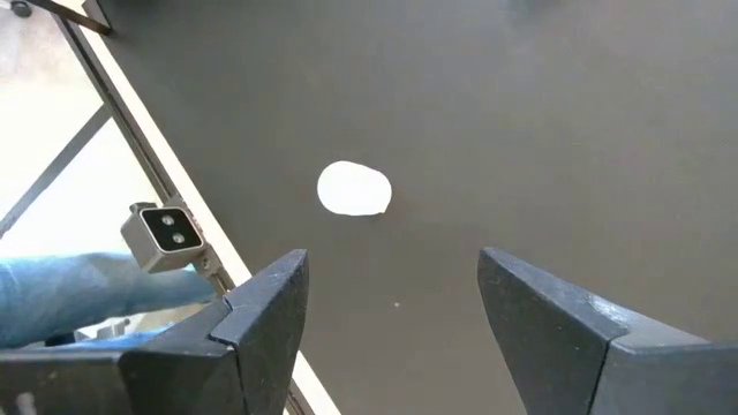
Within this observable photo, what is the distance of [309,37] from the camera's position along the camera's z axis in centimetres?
30.0

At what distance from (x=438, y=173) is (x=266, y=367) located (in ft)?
0.70

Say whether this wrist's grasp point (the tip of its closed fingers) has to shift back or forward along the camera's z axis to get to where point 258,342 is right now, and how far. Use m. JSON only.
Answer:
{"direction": "back", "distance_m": 0.041}

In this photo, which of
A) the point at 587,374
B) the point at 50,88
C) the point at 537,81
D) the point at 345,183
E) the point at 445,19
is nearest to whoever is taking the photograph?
the point at 587,374

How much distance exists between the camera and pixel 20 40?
1.60 m

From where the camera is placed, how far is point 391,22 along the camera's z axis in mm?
279

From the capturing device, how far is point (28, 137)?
5.209ft

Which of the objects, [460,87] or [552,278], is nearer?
[552,278]

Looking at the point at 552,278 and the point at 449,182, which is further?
the point at 449,182

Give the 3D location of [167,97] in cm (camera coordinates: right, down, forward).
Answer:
(-18.4, -10.1, 34.5)

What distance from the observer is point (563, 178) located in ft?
0.79

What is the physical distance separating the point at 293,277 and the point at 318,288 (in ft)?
0.69

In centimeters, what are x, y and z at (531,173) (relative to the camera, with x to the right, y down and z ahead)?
(10.9, -2.1, 24.7)

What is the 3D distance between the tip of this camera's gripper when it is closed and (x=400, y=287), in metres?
0.17

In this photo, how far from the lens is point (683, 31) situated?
0.22 metres

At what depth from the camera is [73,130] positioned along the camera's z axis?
4.931 feet

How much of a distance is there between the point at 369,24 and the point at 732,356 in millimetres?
291

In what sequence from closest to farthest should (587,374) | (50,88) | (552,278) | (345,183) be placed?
1. (587,374)
2. (552,278)
3. (345,183)
4. (50,88)

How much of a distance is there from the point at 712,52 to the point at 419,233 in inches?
8.06

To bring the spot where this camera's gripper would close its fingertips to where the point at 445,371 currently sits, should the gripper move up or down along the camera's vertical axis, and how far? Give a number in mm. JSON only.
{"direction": "down", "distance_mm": 98}

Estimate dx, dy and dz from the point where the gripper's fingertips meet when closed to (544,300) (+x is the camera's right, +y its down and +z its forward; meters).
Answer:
(0.025, 0.000, -0.036)

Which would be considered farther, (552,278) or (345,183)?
(345,183)

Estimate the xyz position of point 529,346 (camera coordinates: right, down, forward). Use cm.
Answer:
(3.5, 3.0, 8.0)

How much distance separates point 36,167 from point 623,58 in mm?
2051

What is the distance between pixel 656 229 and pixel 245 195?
0.963 feet

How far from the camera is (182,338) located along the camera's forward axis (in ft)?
0.20

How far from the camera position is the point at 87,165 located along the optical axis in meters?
1.47
